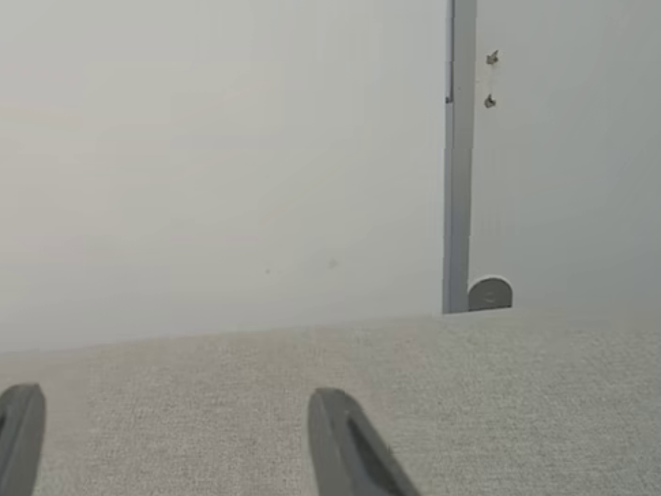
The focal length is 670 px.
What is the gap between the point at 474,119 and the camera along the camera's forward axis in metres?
0.680

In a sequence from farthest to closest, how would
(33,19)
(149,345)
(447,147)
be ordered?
(447,147)
(33,19)
(149,345)

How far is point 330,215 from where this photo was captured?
0.653 m

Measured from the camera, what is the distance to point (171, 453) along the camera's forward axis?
316 mm

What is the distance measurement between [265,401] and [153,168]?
322mm

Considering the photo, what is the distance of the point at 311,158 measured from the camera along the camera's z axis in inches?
24.71

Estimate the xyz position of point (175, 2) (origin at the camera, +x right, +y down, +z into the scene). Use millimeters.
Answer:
(-128, -204, 555)

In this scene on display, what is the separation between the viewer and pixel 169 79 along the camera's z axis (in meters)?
0.580

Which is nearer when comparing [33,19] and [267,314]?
[33,19]

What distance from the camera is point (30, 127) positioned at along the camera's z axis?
1.893ft

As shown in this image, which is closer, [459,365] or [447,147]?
[459,365]

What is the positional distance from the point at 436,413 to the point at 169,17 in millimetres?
393

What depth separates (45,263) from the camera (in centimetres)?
63.1

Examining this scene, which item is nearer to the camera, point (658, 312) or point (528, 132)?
point (658, 312)

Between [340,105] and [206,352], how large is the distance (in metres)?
0.284

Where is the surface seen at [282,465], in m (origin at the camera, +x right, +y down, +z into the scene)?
(-0.021, 0.100, 0.308)

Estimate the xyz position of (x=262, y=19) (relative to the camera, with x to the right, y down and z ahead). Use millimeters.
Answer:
(-57, -189, 571)

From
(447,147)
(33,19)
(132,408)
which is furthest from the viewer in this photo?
(447,147)

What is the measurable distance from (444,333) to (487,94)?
316 millimetres

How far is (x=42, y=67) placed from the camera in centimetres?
55.8

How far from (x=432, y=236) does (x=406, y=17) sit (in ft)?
0.663

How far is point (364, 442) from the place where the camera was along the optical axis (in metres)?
0.095

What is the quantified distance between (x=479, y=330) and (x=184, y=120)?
317 millimetres
